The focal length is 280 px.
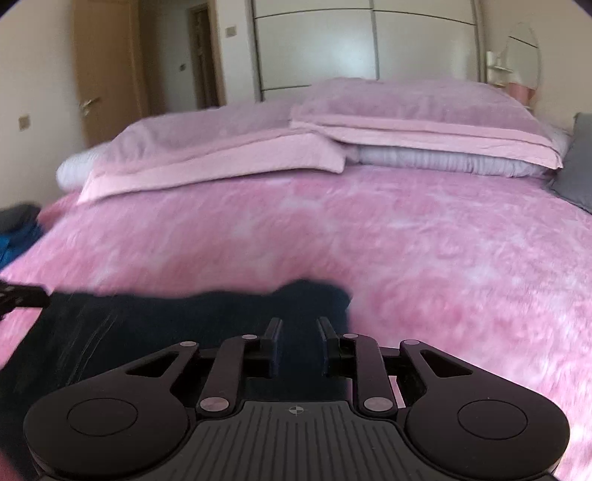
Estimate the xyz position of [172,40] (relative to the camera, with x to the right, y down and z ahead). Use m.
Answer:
(-1.088, -1.805, 1.845)

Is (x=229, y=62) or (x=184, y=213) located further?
(x=229, y=62)

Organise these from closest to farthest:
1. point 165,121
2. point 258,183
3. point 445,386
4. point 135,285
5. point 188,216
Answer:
point 445,386, point 135,285, point 188,216, point 258,183, point 165,121

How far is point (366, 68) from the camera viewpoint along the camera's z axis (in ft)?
5.304

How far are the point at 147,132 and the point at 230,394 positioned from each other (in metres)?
0.803

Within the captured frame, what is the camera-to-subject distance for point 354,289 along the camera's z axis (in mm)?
258

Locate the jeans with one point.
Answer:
(185,320)

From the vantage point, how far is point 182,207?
48.4cm

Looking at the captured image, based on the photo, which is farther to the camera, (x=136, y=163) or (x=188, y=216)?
(x=136, y=163)

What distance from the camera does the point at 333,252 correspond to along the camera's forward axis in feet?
1.037

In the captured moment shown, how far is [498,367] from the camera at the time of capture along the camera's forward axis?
0.510ft

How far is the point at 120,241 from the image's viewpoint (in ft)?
1.307

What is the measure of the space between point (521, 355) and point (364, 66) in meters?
1.969

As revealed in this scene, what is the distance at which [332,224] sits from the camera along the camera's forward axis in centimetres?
37.2

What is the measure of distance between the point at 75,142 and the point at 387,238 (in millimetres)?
1937

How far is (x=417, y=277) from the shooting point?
262 millimetres

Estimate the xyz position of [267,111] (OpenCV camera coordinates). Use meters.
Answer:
(-0.069, -0.310, 0.620)

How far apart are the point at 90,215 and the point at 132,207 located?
142 mm
